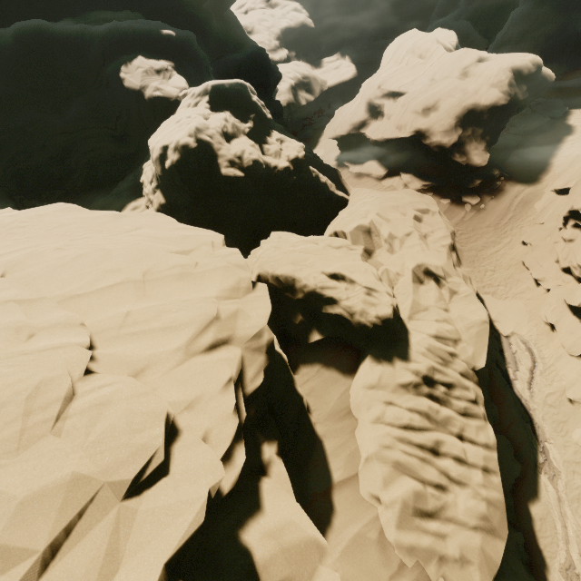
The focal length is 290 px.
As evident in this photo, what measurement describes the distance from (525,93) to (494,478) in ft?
94.1

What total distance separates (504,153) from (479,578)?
88.8 ft

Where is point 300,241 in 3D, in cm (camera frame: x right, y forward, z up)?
(46, 1287, 215)

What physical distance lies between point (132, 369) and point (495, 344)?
1664 centimetres

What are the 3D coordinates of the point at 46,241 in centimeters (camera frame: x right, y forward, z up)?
(-770, 917, 156)

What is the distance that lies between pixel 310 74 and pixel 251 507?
4853 centimetres

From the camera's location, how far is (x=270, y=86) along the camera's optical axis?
2702 centimetres

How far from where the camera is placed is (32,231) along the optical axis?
9492 mm

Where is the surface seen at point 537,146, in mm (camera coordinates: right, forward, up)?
(20517, 24094, 11934)

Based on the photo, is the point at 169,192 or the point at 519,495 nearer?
the point at 519,495

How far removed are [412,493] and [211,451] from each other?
22.0 ft

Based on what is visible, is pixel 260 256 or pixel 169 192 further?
pixel 169 192

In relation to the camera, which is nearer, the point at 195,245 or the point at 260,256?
the point at 195,245

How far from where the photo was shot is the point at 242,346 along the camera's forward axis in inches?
315

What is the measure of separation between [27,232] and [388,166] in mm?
25395

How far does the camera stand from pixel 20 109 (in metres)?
17.8

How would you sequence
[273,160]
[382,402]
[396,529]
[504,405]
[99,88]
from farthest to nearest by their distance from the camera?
1. [99,88]
2. [273,160]
3. [504,405]
4. [382,402]
5. [396,529]

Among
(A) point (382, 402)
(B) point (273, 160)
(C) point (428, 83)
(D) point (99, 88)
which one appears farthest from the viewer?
(C) point (428, 83)

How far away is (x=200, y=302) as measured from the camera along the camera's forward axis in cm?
818

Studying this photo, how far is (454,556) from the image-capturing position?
8.34 meters

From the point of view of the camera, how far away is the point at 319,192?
1834 cm

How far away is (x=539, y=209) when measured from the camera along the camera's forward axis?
20094mm

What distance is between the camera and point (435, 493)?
896 centimetres
